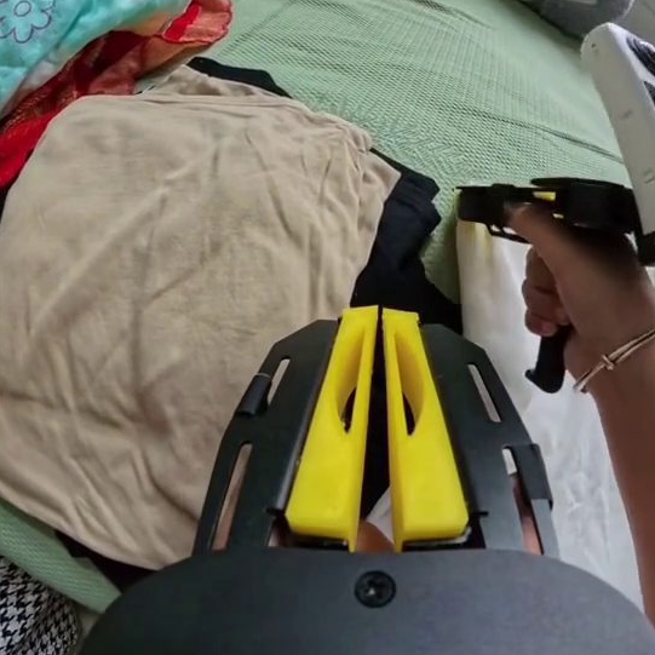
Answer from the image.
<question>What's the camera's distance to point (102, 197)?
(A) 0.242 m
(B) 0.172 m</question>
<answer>A</answer>
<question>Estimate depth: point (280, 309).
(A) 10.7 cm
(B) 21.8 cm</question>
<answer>B</answer>
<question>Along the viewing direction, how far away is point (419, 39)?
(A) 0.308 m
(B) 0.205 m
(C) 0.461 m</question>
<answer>C</answer>
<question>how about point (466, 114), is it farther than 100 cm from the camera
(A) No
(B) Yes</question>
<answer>A</answer>
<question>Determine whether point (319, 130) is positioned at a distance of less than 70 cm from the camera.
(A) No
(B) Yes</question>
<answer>B</answer>
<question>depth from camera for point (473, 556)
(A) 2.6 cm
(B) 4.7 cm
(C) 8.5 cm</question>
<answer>B</answer>
